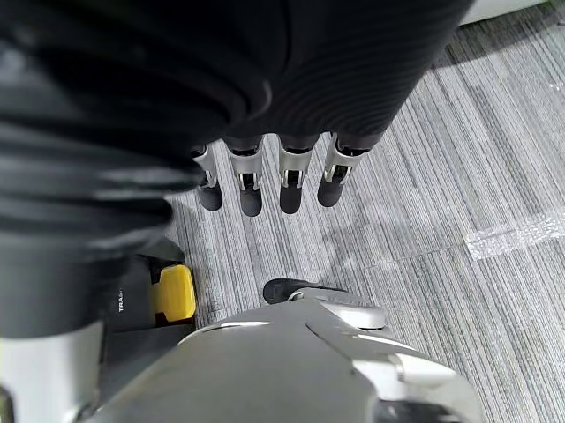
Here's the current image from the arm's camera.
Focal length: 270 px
Query: From the camera's viewpoint, is point (92, 408) closer in than point (117, 187)?
1) Yes
2) No
Result: 2
Query: So how far is point (445, 122) from point (177, 386)?
1) 103.4 cm
2) 67.5 cm
Result: 2
Query: Identify the one closer to the camera: point (391, 118) or point (445, 122).
1) point (445, 122)
2) point (391, 118)
Result: 2
Query: Next: point (527, 241) or point (177, 386), which is closer to the camera?
1) point (527, 241)
2) point (177, 386)
Result: 2
Query: In this picture, how far from the camera is point (91, 270)?
1) 6.8 cm
2) 14.6 cm
3) 31.3 cm
4) 3.2 cm
Result: 1
